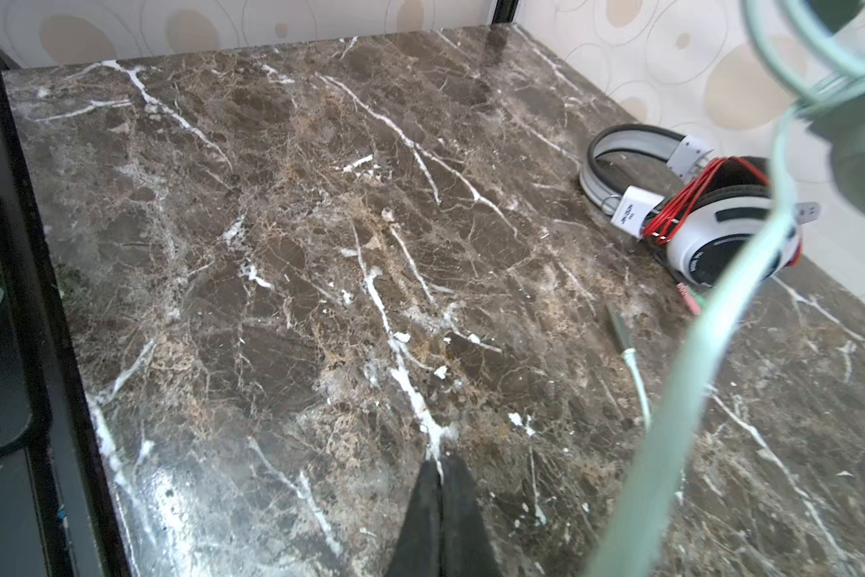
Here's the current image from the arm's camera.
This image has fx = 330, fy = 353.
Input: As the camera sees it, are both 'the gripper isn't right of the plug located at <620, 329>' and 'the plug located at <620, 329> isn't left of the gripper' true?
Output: yes
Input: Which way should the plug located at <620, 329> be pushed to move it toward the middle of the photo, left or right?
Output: left
